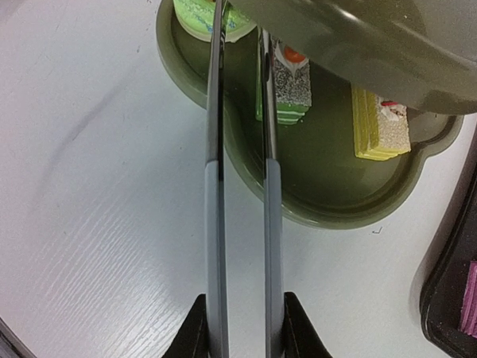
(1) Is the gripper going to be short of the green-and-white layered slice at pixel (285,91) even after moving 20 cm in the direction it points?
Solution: no
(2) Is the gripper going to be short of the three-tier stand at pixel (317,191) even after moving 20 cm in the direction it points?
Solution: no
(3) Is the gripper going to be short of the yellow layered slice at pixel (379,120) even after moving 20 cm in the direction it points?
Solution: no
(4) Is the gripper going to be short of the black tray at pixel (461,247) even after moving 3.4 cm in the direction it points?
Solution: yes
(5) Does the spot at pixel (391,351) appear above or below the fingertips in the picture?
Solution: In the picture, the spot at pixel (391,351) is below the fingertips.
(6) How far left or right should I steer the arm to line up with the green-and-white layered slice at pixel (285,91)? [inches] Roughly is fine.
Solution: Just about 1 in to the right.
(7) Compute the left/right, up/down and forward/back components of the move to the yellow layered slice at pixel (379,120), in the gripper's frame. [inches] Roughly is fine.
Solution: Shift 3 in to the right, 2 in up and 4 in forward.
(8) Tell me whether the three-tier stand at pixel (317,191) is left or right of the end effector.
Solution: Right for the three-tier stand at pixel (317,191).
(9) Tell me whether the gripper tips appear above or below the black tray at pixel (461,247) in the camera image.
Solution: The gripper tips appear below the black tray at pixel (461,247) in the camera image.
